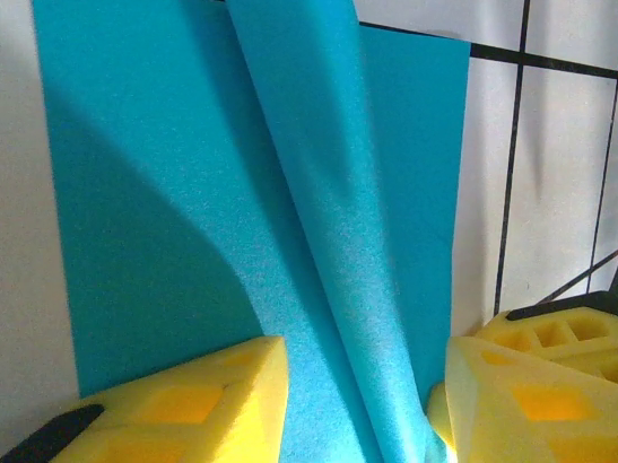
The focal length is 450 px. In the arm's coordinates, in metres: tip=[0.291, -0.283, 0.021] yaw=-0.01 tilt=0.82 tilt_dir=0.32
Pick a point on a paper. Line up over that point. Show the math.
Paper: at (145, 147)
Spot straight below the gripper: (332, 339)
Offset right in the image: about -0.034 m
Offset up in the image: about 0.047 m
Image right, in the arm's axes = (cos(yaw), sin(yaw)) = (cos(-0.01), sin(-0.01)) = (1.000, -0.010)
Image up, in the arm's axes = (-sin(yaw), cos(yaw)) = (0.010, 1.000)
Move = offset right * image right + offset up * image up = -0.034 * (1.000, -0.010) + 0.047 * (0.010, 1.000) = (-0.034, 0.047) m
Goal = tip + move = (0.291, -0.283) + (-0.034, 0.047) = (0.257, -0.236) m
Distance to move = sqrt((-0.034)^2 + 0.047^2) = 0.058 m
Lined up before the move (within 0.02 m)? 0.058 >= 0.02, so no
